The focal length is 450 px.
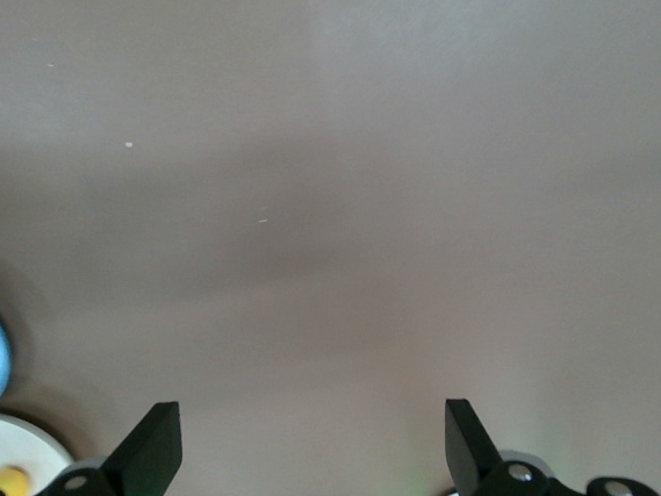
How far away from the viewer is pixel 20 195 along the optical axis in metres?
0.498

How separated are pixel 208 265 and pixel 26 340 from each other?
25.7 centimetres

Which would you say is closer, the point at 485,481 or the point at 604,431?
the point at 485,481

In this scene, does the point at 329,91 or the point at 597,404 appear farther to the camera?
the point at 597,404

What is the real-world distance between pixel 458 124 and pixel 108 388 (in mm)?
534

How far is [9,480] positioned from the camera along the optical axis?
22.82 inches

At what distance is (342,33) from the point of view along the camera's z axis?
42.9 centimetres

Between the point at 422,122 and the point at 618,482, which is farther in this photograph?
the point at 422,122

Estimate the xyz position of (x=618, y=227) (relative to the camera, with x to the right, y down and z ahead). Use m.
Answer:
(0.320, -0.023, 0.486)

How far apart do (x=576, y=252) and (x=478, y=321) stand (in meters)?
0.136

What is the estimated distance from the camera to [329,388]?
0.573m

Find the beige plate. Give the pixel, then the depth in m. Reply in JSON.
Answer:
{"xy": [5, 440], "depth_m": 0.585}

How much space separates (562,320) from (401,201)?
248mm

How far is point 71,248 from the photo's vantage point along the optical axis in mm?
518

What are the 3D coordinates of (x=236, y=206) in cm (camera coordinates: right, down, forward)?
(-10.2, -4.6, 49.4)

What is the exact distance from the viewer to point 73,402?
1.945ft

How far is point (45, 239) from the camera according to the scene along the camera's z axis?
0.515 metres

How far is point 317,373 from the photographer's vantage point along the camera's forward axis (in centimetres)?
56.6

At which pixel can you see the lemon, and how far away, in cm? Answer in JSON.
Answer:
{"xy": [9, 480], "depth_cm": 58.0}
